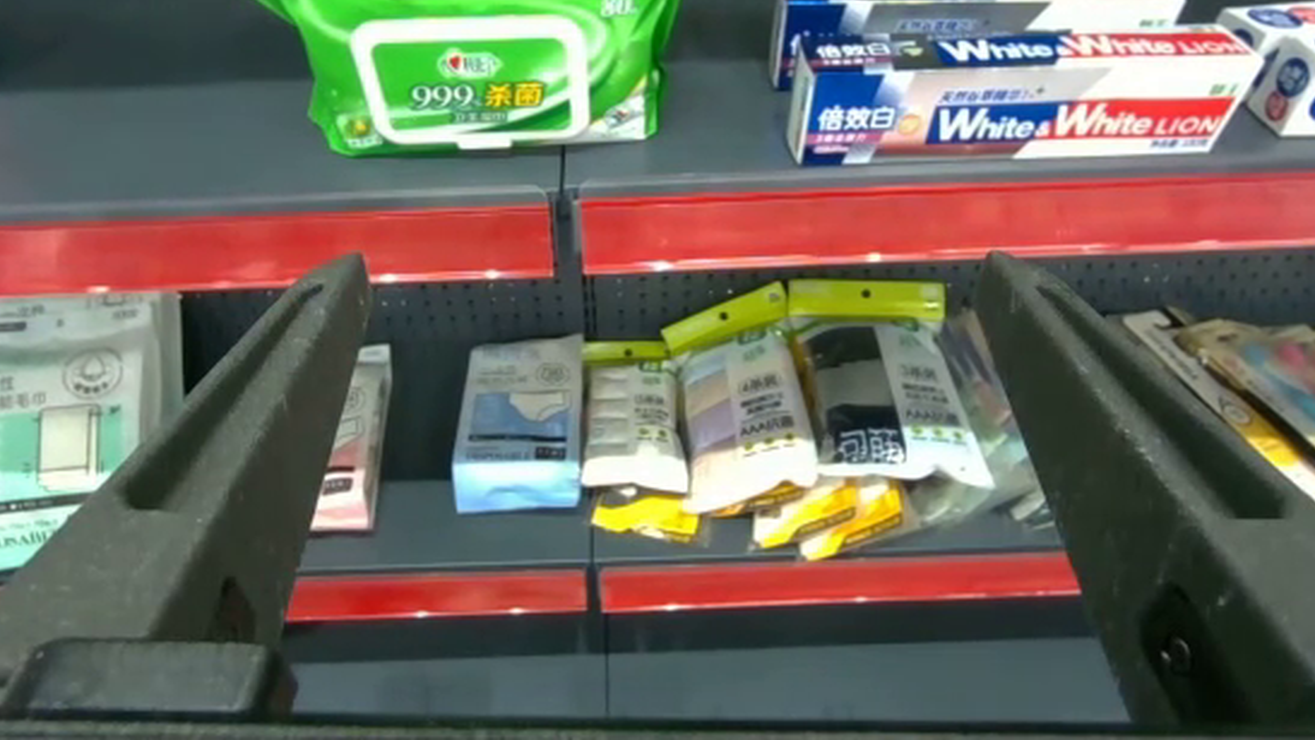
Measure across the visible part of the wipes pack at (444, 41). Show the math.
True size: about 18.5 cm
Edge pixels: (305, 51), (670, 27)
Size in the image = sqrt((670 - 305)^2 + (51 - 27)^2) = 366 px
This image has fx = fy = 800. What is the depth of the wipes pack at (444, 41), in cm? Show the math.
Depth = focal length * true size / size in the image = 800 * 18.5 / 366 = 40.4 cm
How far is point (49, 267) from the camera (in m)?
0.435
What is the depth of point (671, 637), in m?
1.005
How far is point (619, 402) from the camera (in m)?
0.811
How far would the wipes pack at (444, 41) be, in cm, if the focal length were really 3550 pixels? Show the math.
Depth = focal length * true size / size in the image = 3550 * 18.5 / 366 = 179.4 cm
